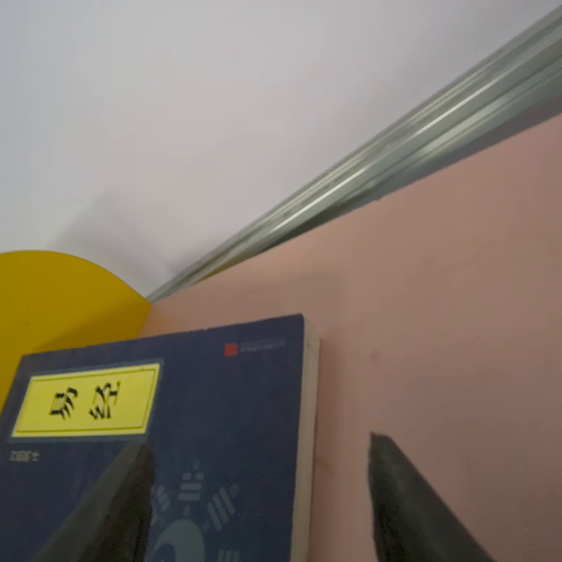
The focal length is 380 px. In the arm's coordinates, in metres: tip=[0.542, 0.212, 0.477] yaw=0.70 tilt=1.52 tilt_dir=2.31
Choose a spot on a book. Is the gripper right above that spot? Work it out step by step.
Book: pixel (144, 477)
Where the gripper would land: (354, 533)
Error right in the picture ≈ -0.020 m
Error up in the picture ≈ -0.004 m
Picture right, in the arm's axes = (cos(yaw), sin(yaw)) = (cos(0.70), sin(0.70)) = (0.765, 0.644)
Picture up, in the arm's axes = (-sin(yaw), cos(yaw)) = (-0.644, 0.765)
Move = error right × picture right + error up × picture up = -0.020 × (0.765, 0.644) + (-0.004) × (-0.644, 0.765) = (-0.013, -0.016) m
New position = tip + move = (0.542, 0.212) + (-0.013, -0.016) = (0.529, 0.196) m
Distance to move = √((-0.013)² + (-0.016)²) = 0.021 m
Lined up (within 0.02 m)? 0.021 ≥ 0.02, so no
